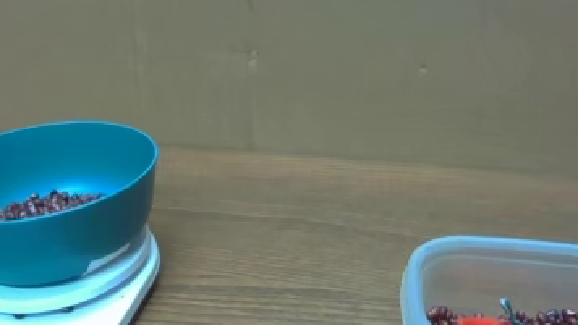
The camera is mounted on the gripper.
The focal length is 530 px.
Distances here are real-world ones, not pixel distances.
The vector from point column 243, row 301 to point column 318, row 201 has a length of 17.1 cm.
Point column 187, row 18 and point column 368, row 282 sit about 36.8 cm from each other.
Relative to the camera, point column 187, row 18 is deeper than point column 368, row 282 by 18.7 cm.
The distance from the camera to point column 52, row 261 is 32.2 cm.
From the viewpoint of this photo, point column 243, row 301 is 39.2 cm away.
Measured from the camera, point column 499, row 83 is 56.8 cm away.
Point column 52, row 261 and point column 499, row 83 are 46.7 cm apart.
